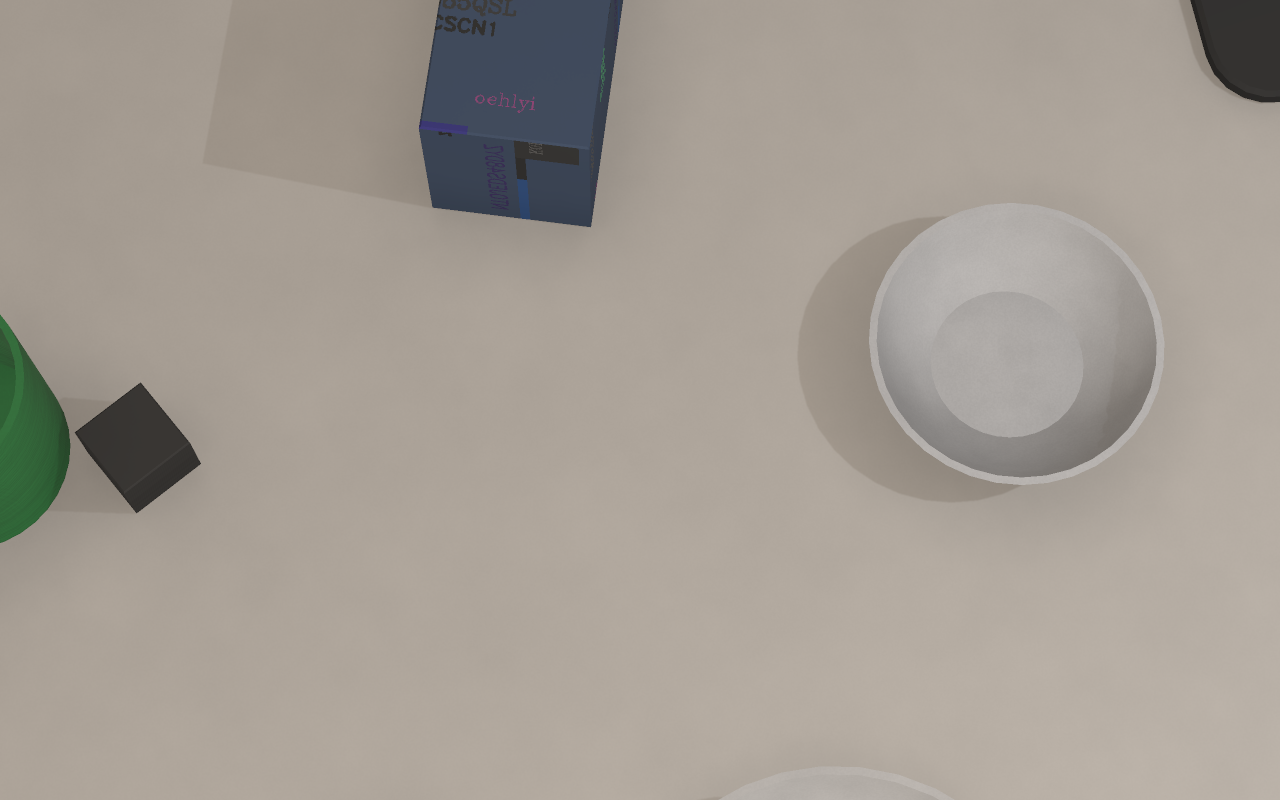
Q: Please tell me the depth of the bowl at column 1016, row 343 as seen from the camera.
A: 1154 mm.
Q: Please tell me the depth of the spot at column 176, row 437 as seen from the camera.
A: 1112 mm.
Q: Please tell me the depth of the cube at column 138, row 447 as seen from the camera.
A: 1110 mm.
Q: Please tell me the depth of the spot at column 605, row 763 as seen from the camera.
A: 1109 mm.
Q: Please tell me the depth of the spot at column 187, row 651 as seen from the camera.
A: 1120 mm.
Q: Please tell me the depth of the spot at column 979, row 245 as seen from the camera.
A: 1151 mm.
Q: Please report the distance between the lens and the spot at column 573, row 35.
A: 1100 mm.
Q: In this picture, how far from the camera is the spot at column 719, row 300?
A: 1163 mm.
